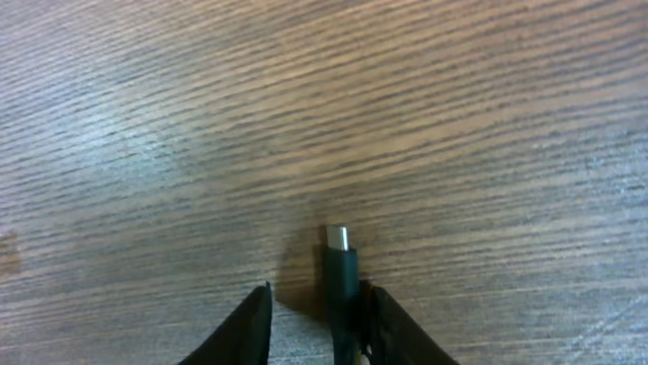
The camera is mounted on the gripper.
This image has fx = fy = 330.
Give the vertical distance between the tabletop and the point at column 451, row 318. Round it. approx. 0 inches
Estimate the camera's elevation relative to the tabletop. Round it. approx. 4 inches
